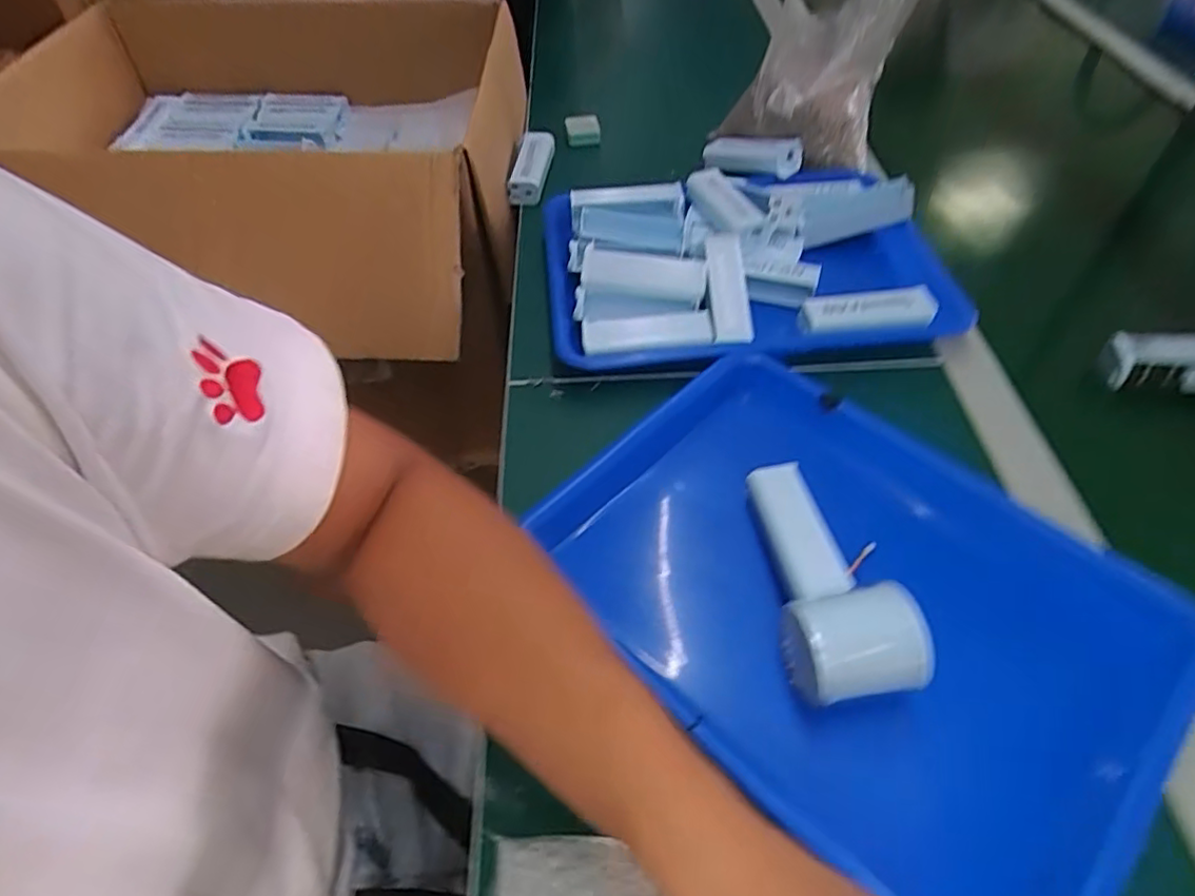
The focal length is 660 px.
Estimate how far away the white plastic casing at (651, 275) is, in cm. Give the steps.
Endpoints: (581, 268), (707, 285)
True size ≈ 10.3 cm
Apparent size = √((707 − 581)² + (285 − 268)²) = 127 px
Distance = focal length × true size ÷ apparent size = 660 × 10.3 ÷ 127 = 53.5 cm
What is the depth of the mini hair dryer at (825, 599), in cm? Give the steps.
Endpoints: (792, 462), (842, 701)
True size ≈ 14.2 cm
Apparent size = √((842 − 792)² + (701 − 462)²) = 244 px
Distance = focal length × true size ÷ apparent size = 660 × 14.2 ÷ 244 = 38.4 cm
